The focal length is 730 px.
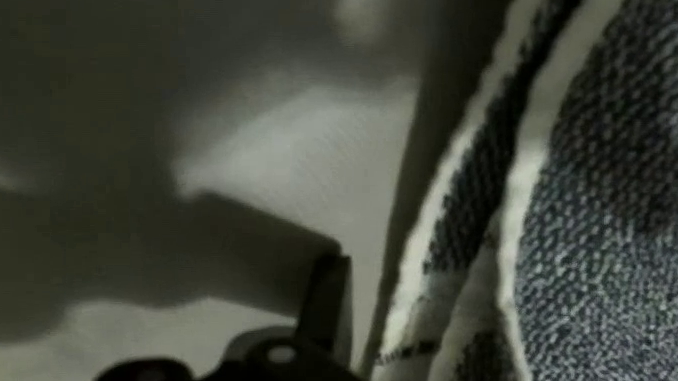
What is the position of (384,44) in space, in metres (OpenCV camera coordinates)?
(0.009, -0.027, 0.136)

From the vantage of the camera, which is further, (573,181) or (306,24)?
(573,181)

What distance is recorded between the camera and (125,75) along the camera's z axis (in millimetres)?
119

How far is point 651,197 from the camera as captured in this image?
0.529 ft

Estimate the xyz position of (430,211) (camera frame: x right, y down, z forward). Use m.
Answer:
(0.019, 0.004, 0.154)

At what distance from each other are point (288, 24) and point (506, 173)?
55mm

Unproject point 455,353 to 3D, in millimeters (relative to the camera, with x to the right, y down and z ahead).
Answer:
(30, 42, 186)

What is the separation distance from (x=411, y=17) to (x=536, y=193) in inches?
1.75

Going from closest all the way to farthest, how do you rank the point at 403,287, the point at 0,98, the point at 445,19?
the point at 0,98, the point at 445,19, the point at 403,287

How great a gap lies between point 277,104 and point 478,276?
66 mm

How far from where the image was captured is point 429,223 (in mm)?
155

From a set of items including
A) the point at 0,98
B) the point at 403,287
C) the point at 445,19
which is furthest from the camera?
the point at 403,287

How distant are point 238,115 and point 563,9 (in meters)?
0.060

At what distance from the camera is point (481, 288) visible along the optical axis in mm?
172

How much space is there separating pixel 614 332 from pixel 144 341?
0.377ft

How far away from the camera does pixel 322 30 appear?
0.129m

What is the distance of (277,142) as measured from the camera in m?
0.139

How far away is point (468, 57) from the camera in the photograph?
146 millimetres

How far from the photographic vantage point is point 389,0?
131 millimetres

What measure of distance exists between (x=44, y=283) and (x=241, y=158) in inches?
1.59

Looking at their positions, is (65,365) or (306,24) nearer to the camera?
(306,24)

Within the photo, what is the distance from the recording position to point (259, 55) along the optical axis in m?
0.127

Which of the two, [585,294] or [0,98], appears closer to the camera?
[0,98]
